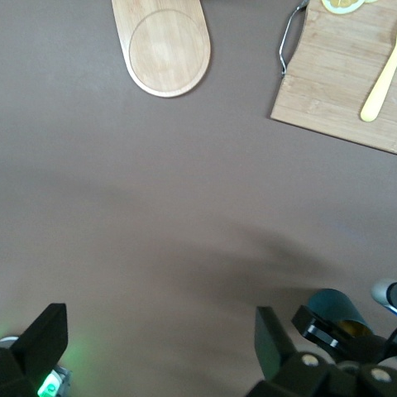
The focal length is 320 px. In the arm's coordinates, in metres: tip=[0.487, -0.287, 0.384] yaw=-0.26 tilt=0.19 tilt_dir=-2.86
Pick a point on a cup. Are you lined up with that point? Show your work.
Cup: at (338, 313)
Where the gripper would land: (212, 197)
Error right in the image ≈ 0.192 m
Error up in the image ≈ -0.161 m
Image right, in the arm's axes = (cos(yaw), sin(yaw)) = (cos(-0.26), sin(-0.26)) = (0.966, -0.257)
Image up, in the arm's axes = (-sin(yaw), cos(yaw)) = (0.257, 0.966)
Move = error right × image right + error up × image up = 0.192 × (0.966, -0.257) + (-0.161) × (0.257, 0.966) = (0.144, -0.205) m
New position = tip + move = (0.487, -0.287) + (0.144, -0.205) = (0.631, -0.492) m
Length of the move = √(0.144² + (-0.205)²) = 0.251 m
Lined up (within 0.02 m)? 0.251 ≥ 0.02, so no
